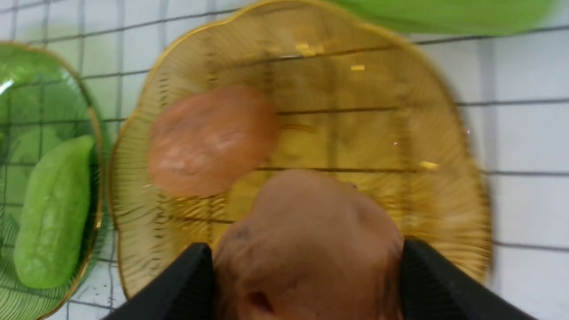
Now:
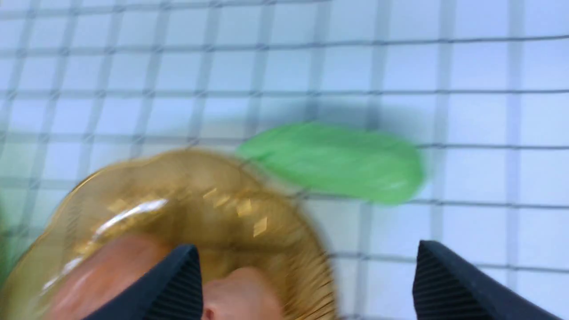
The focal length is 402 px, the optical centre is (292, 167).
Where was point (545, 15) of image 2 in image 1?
out of view
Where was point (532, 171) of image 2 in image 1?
out of view
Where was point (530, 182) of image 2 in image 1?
out of view
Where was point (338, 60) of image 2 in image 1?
out of view
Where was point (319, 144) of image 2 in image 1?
out of view
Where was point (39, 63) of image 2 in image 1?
out of view
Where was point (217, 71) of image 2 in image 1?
out of view
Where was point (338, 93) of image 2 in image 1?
out of view
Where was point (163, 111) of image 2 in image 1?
out of view
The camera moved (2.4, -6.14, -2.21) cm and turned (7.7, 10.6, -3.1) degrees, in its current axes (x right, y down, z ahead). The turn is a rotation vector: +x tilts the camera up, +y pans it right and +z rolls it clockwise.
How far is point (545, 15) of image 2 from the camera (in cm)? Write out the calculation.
Match in image 1: out of view, so can't triangulate
Depth ≈ 28.5 cm
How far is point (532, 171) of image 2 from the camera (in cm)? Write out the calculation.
Match in image 1: out of view, so can't triangulate
Depth ≈ 26.6 cm
